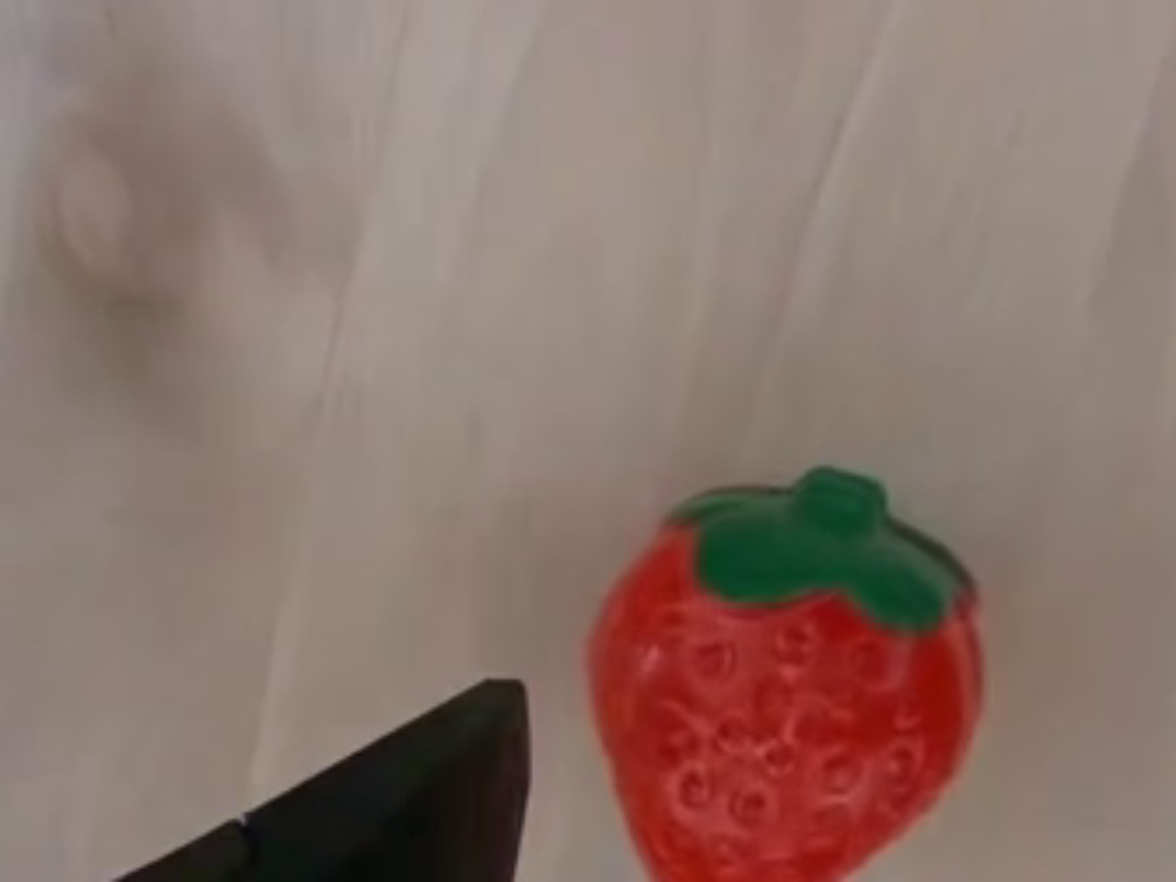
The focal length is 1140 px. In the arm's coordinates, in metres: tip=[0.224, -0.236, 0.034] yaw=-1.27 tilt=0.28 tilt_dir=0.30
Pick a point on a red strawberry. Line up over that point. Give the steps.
Red strawberry: pixel (778, 642)
Going straight down, the gripper lands at: (829, 729)
Error right in the picture ≈ -0.005 m
Error up in the picture ≈ 0.009 m
Picture right, in the arm's axes = (cos(yaw), sin(yaw)) = (cos(-1.27), sin(-1.27)) = (0.296, -0.955)
Picture up, in the arm's axes = (-sin(yaw), cos(yaw)) = (0.955, 0.296)
Move = error right * picture right + error up * picture up = -0.005 * (0.296, -0.955) + 0.009 * (0.955, 0.296) = (0.007, 0.007) m
Goal = tip + move = (0.224, -0.236) + (0.007, 0.007) = (0.231, -0.229) m
Distance to move = sqrt(0.007^2 + 0.007^2) = 0.010 m
Lined up before the move (within 0.02 m)? 0.010 < 0.02, so yes
